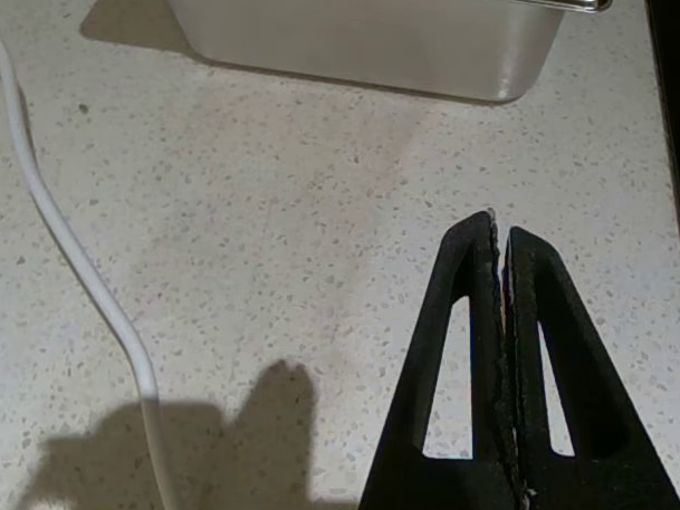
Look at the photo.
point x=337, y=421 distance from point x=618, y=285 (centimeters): 15
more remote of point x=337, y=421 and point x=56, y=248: point x=56, y=248
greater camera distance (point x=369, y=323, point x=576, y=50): point x=576, y=50
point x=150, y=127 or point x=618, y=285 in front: point x=618, y=285
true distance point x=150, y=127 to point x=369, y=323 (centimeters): 17
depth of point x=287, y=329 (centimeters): 33
